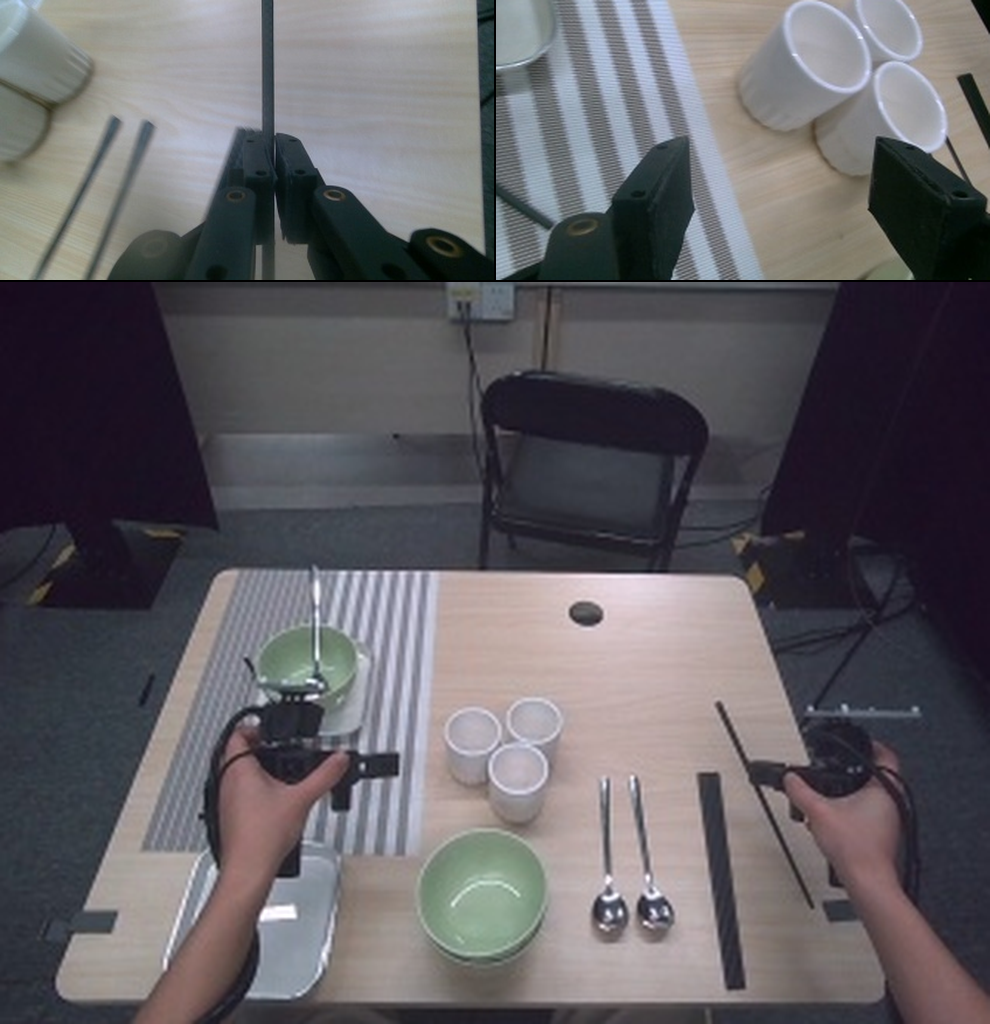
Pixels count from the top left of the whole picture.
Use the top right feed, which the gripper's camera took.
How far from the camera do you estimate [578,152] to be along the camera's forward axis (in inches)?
7.09

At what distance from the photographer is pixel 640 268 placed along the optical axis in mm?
72

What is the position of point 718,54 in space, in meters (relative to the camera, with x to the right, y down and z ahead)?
(-0.018, -0.062, 0.243)

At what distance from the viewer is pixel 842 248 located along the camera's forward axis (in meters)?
0.233

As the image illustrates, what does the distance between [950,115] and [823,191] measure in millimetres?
207

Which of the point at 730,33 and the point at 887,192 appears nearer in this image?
the point at 887,192

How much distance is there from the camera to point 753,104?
8.81 inches

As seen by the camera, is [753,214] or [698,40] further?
[698,40]

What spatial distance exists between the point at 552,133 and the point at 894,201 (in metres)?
0.168

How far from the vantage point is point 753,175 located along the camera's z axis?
22.2cm

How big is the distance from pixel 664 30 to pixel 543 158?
11.3cm

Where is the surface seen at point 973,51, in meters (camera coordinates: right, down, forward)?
(0.300, -0.115, 0.428)

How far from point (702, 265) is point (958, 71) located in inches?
14.85

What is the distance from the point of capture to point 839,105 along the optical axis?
0.226 m

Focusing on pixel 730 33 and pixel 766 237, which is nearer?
pixel 766 237

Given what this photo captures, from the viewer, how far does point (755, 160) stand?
22.6 centimetres

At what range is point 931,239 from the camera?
7.3 centimetres
